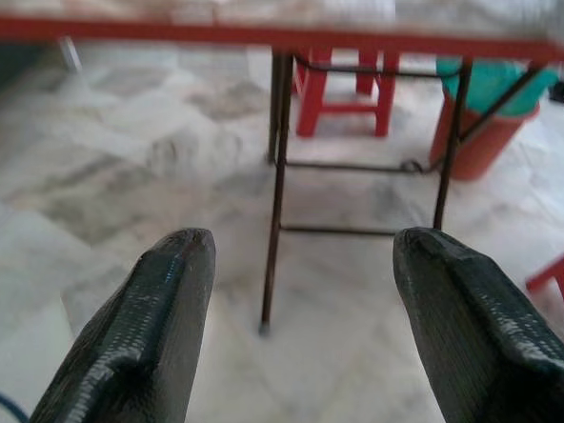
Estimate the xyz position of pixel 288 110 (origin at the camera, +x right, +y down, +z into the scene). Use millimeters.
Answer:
(12, -192, 742)

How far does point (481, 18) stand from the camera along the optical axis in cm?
25.0

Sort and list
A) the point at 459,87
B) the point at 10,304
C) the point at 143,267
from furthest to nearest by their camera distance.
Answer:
1. the point at 10,304
2. the point at 459,87
3. the point at 143,267

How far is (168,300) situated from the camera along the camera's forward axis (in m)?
0.06

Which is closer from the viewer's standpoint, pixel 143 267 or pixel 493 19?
pixel 143 267

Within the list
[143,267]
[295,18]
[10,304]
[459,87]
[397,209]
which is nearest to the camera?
[143,267]

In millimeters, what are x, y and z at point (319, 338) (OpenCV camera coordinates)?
(85, 288, 872)

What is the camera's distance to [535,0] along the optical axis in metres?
0.24

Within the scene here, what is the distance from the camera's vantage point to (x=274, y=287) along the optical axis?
3.117 ft

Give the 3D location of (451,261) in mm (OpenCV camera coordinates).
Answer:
(33, 10, 76)

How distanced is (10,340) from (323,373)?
0.68 m

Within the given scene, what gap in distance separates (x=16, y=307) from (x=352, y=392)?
2.541 feet

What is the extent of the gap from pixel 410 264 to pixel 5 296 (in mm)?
1059

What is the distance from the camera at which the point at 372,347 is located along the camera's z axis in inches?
34.18

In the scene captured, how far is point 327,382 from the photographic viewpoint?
814mm

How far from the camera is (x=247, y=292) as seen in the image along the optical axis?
3.072 feet

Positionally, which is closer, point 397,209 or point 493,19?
point 493,19

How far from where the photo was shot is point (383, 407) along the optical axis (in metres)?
0.79

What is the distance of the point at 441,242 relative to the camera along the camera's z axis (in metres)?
0.09

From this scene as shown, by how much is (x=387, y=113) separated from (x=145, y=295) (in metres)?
1.40

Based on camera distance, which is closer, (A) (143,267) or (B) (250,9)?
(A) (143,267)

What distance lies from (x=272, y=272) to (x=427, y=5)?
68.2 centimetres

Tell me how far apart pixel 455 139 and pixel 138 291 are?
2.844 ft
